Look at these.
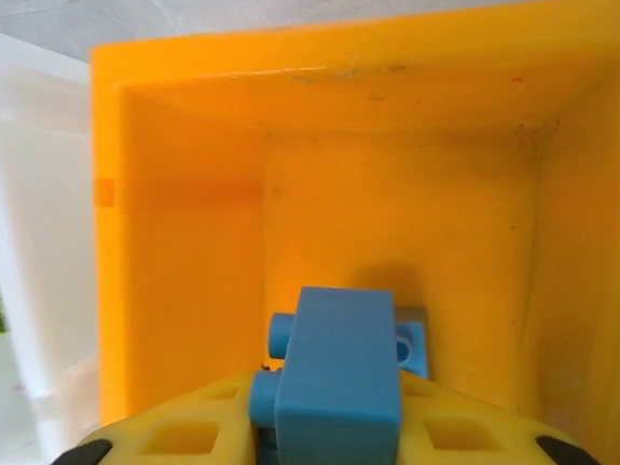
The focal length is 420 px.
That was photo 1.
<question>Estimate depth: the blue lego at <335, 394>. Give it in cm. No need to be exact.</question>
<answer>About 7 cm</answer>
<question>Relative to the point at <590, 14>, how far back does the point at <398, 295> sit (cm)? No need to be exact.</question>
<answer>About 9 cm</answer>
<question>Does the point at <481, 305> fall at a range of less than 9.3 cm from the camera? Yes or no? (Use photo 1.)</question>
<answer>No</answer>
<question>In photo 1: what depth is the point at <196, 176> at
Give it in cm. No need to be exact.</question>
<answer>About 12 cm</answer>
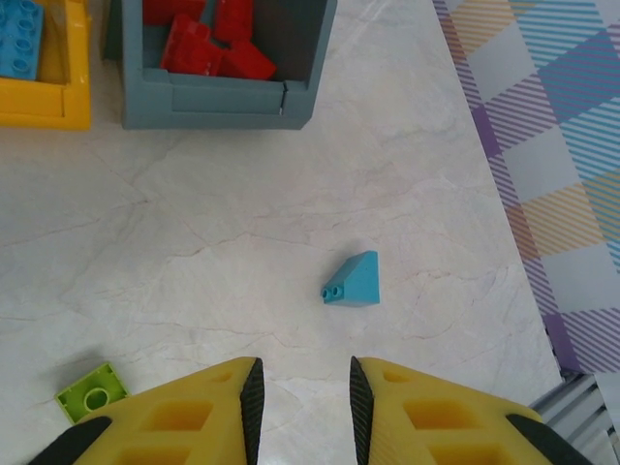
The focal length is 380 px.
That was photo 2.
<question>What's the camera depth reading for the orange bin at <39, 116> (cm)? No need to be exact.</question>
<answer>About 23 cm</answer>
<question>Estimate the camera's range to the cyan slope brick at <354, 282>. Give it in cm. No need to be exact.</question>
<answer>About 33 cm</answer>
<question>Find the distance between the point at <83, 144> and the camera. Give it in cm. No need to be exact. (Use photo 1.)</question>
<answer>About 13 cm</answer>
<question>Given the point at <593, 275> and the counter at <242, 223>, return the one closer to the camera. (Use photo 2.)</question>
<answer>The counter at <242, 223></answer>
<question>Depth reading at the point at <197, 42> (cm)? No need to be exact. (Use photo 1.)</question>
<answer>About 9 cm</answer>
